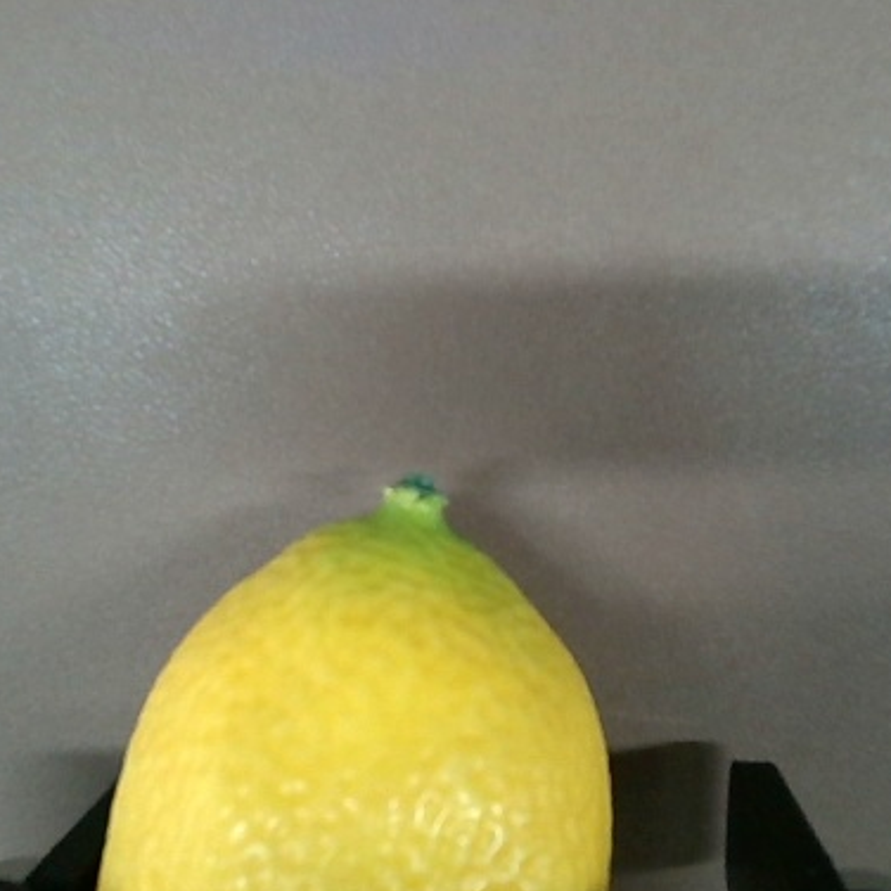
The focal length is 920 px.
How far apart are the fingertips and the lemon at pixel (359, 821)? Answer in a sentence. The distance separating the lemon at pixel (359, 821) from the fingertips is 3.0in.
